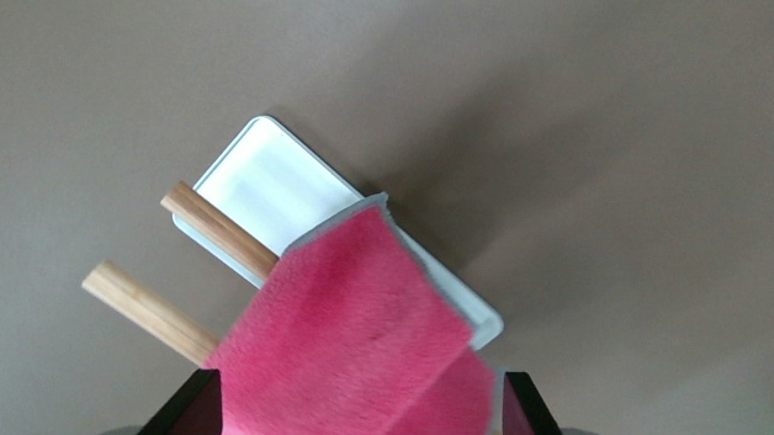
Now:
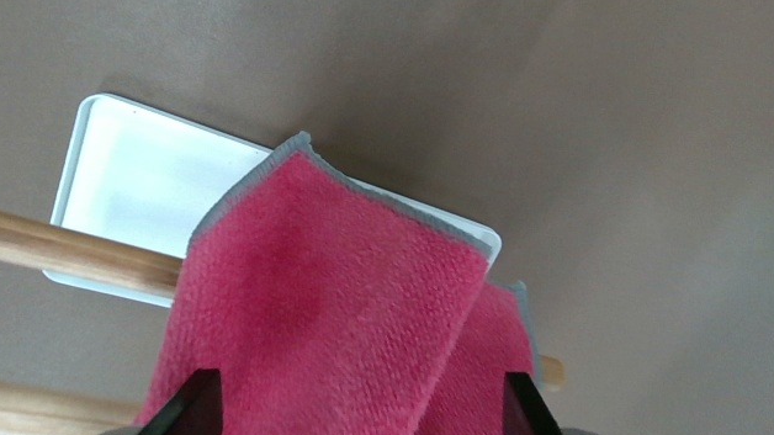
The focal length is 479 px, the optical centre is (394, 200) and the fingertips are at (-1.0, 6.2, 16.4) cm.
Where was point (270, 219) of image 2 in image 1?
[339, 251]
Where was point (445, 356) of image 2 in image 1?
[423, 389]
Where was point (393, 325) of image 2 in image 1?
[396, 357]
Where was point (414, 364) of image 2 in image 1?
[402, 387]
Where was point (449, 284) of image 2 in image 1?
[442, 342]
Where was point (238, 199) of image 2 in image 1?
[324, 232]
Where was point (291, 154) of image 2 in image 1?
[369, 206]
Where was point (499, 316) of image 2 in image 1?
[477, 387]
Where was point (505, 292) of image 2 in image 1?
[490, 370]
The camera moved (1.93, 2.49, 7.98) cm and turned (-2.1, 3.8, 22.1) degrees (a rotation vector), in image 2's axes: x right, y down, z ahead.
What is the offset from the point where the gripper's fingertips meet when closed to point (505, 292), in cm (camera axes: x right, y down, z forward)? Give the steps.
In image 1: (490, 370)
Lens distortion: small
Corrected for the turn = (490, 370) rotated by (2.1, -3.8, -22.1) degrees = (509, 307)
Shift in y = 307 − 292 = 15 px
Pixels from centre = 307 − 200 = 107 px
Depth = (focal length × move down − pixels from centre × move ahead) / shift = (479 × 2.49 − 107 × 7.98) / 15 = (1192.71 − 853.86) / 15 = 338.85 / 15 = 22.6 cm
Right of the camera = (x − centre x) × depth / focal length = (505 − 394) × 22.6 / 479 = 5.2 cm
Down from the camera = (y − centre y) × depth / focal length = (292 − 200) × 22.6 / 479 = 4.3 cm
Offset = (right, down, depth) − fingertips = (5.2, 4.3, 22.6) − (-1.0, 6.2, 16.4) = (6.2, -1.9, 6.2) cm
Is that point where the fingertips would close? no
